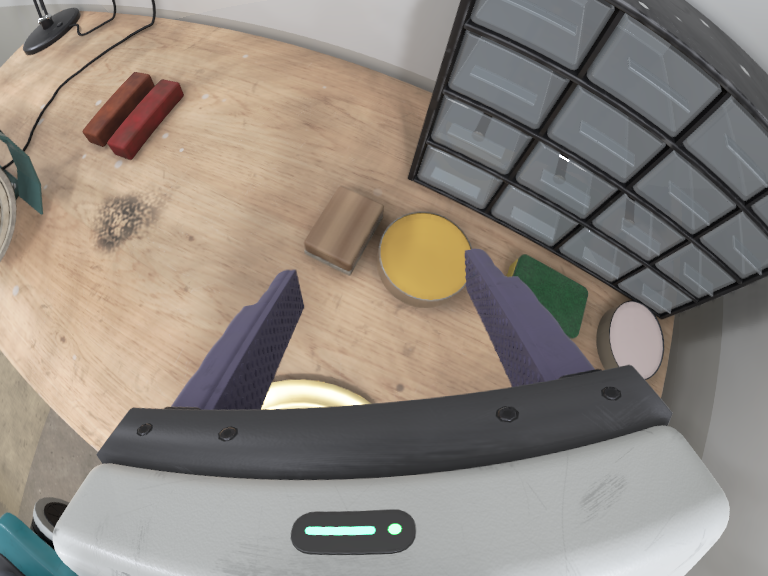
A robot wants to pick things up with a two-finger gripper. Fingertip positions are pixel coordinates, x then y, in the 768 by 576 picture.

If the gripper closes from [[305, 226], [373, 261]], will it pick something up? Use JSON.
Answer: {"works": true}

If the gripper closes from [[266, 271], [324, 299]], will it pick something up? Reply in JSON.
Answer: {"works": false, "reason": "misses"}

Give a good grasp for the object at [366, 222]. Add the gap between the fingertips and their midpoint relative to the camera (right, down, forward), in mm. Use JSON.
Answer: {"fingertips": [[314, 217], [376, 248]], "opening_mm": 76, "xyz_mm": [-42, -59, 401]}

